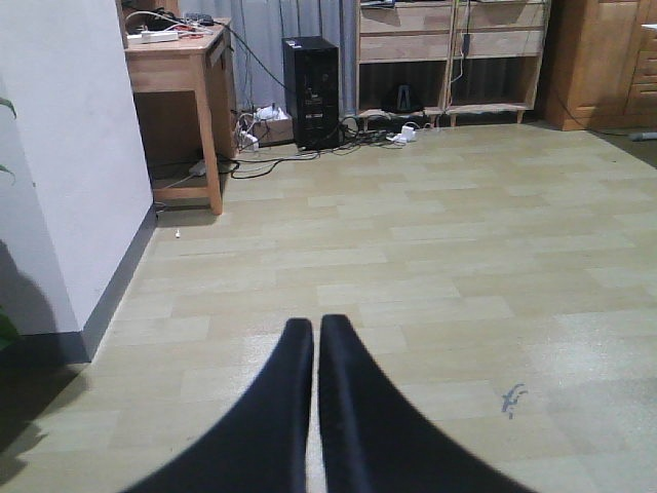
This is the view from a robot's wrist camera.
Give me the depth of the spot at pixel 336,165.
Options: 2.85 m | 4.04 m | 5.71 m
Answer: 2.85 m
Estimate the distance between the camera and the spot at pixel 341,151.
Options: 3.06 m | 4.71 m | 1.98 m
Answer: 3.06 m
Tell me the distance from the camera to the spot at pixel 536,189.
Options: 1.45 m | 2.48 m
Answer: 2.48 m
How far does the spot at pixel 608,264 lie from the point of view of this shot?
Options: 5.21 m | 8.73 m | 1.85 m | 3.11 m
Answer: 1.85 m
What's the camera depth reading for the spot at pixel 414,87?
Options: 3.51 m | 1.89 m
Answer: 3.51 m
